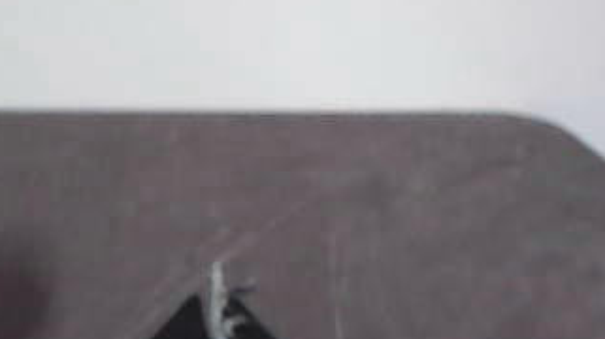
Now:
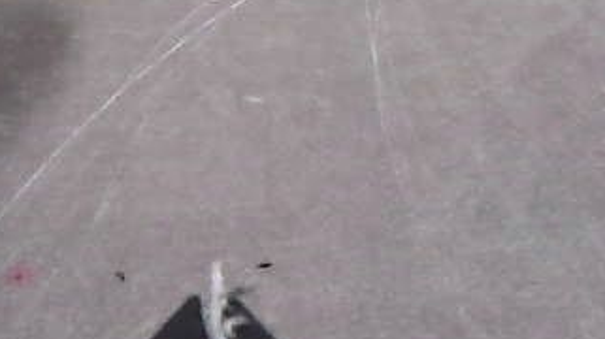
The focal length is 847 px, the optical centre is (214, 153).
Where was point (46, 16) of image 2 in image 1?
[26, 279]
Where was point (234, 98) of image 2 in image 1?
out of view
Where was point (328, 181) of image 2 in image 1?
out of view
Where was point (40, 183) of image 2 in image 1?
out of view
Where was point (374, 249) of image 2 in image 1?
out of view
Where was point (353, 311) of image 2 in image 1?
out of view
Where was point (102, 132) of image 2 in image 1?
out of view
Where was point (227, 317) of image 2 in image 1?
on the gripper
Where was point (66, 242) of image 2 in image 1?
out of view
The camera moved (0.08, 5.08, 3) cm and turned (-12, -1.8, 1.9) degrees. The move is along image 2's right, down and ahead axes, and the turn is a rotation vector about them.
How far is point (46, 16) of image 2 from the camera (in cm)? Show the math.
In image 1: (26, 279)
Lens distortion: small
With the camera's turn undone = (26, 279) rotated by (12, 1.8, -1.9) degrees = (57, 106)
Shift in y = 106 − 16 = 90 px
Pixels from centre = 106 − 153 = -47 px
Depth = (focal length × move down − pixels from centre × move ahead) ÷ shift = (847 × 5.08 − (-47) × 3) ÷ 90 = (4302.76 − (-141)) ÷ 90 = 4443.76 ÷ 90 = 49.4 cm
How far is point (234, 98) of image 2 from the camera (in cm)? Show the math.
In image 1: out of view, so can't triangulate
Depth ≈ 41.5 cm
